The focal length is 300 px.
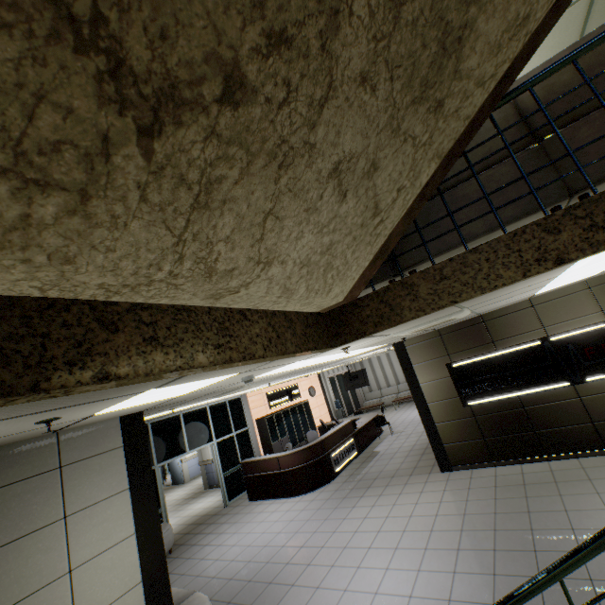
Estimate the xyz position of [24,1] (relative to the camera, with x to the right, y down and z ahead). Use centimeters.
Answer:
(-49, -52, 53)

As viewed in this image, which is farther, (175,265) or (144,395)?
(144,395)

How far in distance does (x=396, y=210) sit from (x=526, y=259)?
820mm

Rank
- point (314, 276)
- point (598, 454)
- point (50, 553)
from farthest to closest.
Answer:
point (598, 454) → point (50, 553) → point (314, 276)

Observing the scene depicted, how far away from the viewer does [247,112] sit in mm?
916

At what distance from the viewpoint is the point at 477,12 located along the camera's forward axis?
4.37 ft

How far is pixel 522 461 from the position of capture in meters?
6.60

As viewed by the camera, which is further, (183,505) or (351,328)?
(183,505)

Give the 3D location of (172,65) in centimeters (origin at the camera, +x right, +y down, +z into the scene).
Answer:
(-31, -57, 72)

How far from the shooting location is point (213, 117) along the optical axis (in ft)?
2.81

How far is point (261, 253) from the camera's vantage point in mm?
1354

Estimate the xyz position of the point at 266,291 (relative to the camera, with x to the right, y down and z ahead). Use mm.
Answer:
(-190, -57, 1575)

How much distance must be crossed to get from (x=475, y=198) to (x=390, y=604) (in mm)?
5028

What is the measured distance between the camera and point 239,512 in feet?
29.4

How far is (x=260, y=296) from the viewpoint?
1.62 metres

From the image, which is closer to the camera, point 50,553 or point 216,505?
point 50,553

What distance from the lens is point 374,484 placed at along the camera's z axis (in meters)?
7.95

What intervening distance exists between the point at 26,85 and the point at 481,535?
21.9 ft

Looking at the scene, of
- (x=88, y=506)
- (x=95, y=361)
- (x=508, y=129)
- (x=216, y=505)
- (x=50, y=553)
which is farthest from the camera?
(x=216, y=505)

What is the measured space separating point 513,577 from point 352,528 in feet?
10.0

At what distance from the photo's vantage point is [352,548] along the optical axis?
544cm

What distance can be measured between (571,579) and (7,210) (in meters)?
5.84

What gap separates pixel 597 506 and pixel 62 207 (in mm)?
7152
